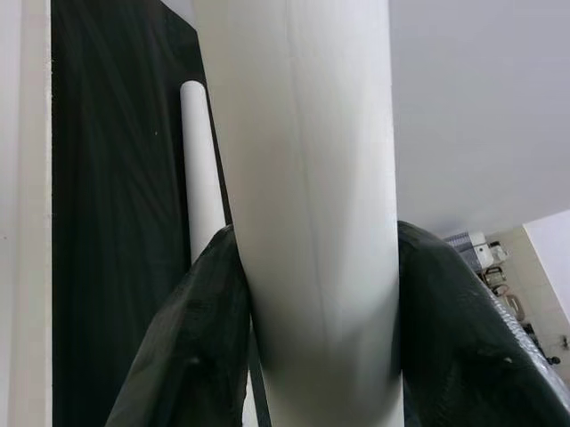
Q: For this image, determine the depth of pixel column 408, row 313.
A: Close to 69 mm.
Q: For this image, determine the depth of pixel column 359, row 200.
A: Close to 61 mm.
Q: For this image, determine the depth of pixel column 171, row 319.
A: Close to 61 mm.
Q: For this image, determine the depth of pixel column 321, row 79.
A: Close to 57 mm.
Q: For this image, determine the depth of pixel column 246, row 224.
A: Close to 66 mm.
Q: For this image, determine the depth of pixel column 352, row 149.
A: Close to 60 mm.
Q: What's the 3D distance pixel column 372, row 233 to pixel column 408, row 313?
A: Somewhere around 19 mm.
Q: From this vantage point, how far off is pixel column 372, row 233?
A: Somewhere near 63 mm.
